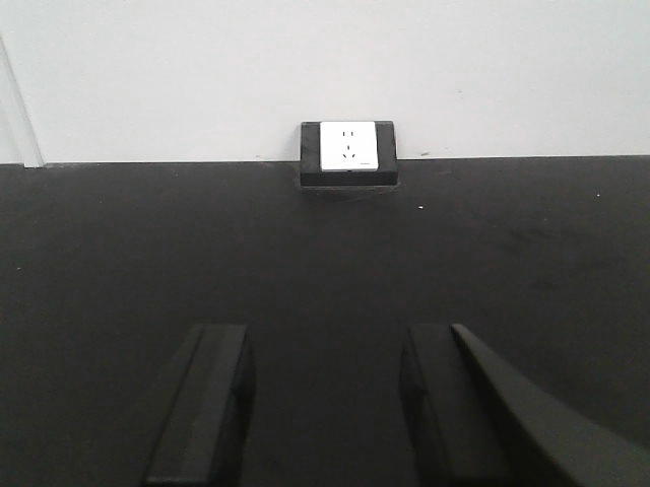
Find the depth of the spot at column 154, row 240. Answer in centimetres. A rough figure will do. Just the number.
63

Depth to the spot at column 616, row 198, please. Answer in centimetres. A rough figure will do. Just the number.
71

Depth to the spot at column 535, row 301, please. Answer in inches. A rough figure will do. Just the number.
21

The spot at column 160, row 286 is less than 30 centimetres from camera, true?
No.

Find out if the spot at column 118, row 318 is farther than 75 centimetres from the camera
No.

